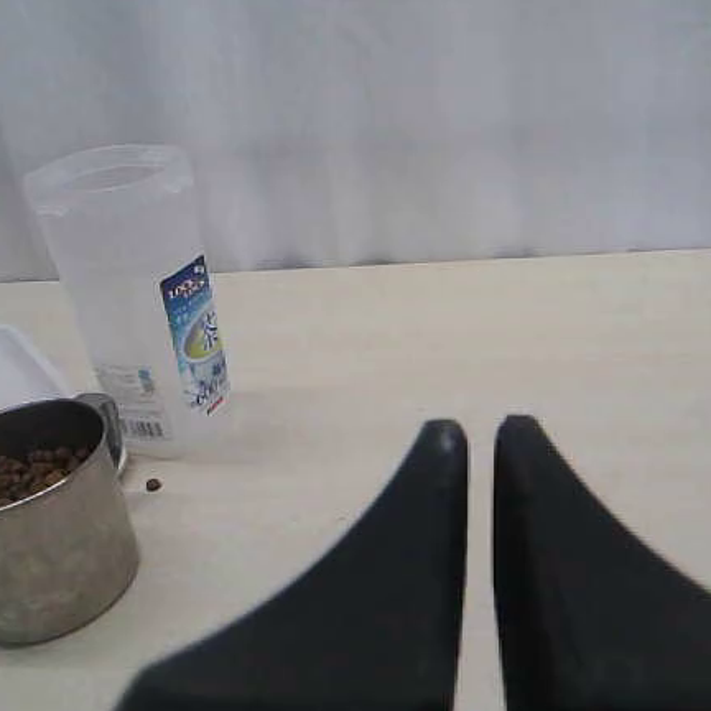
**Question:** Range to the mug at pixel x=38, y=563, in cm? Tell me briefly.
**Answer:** The range from the camera to the mug at pixel x=38, y=563 is 35.2 cm.

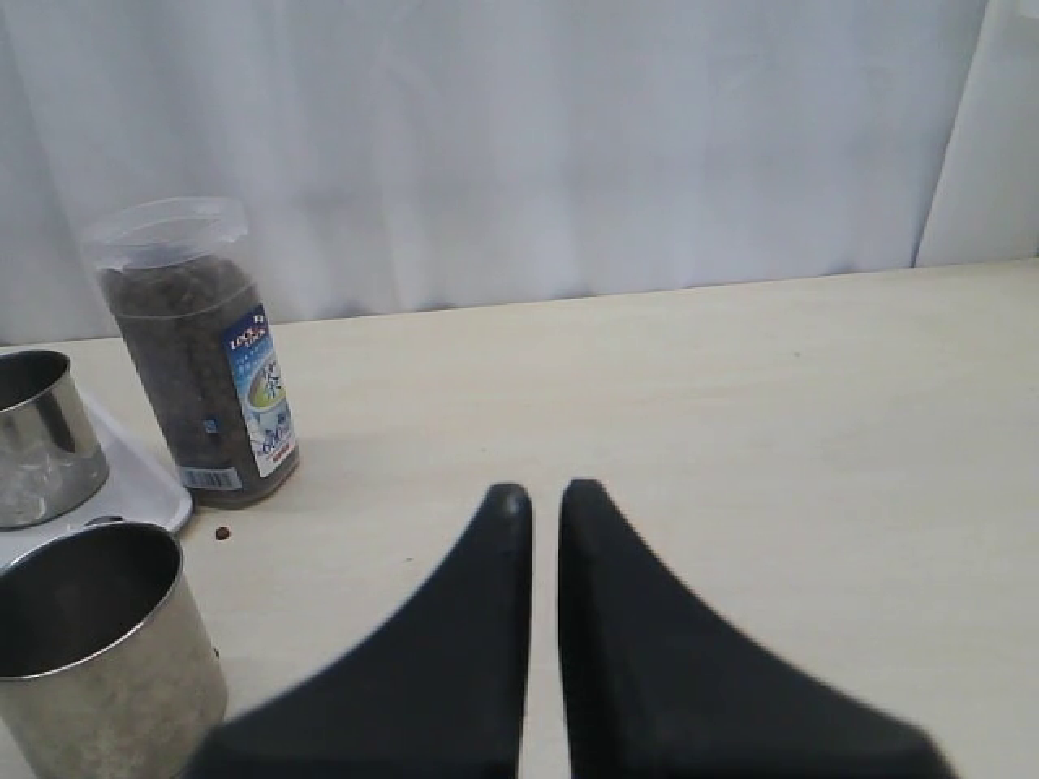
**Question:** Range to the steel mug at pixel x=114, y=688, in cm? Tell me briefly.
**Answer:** The range from the camera to the steel mug at pixel x=114, y=688 is 28.7 cm.

